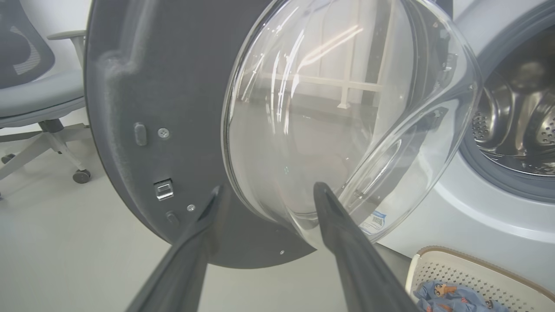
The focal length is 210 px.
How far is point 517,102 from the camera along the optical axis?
0.350 meters

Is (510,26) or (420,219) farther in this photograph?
(420,219)

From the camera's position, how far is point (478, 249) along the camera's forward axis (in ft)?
1.567

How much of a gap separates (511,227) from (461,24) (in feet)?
1.330

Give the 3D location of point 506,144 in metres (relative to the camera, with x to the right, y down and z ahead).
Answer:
(0.413, -0.041, 0.374)

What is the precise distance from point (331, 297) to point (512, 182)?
1.474ft

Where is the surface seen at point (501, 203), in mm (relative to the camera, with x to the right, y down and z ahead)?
(446, 73, 414)

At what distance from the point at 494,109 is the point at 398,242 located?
397 mm

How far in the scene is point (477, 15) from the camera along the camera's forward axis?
0.306 metres

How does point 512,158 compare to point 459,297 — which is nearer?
point 512,158

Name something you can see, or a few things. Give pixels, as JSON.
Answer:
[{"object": "glass bowl", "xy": [338, 108]}, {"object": "grey office chair", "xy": [35, 95]}]

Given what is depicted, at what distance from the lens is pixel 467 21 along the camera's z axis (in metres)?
0.315

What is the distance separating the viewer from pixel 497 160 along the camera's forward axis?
387 mm

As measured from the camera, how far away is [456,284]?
1.568ft

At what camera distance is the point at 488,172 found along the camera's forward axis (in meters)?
0.409

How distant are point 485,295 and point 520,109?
40.1 centimetres

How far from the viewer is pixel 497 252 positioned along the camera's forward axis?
1.483 feet

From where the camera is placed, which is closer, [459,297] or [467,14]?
[467,14]
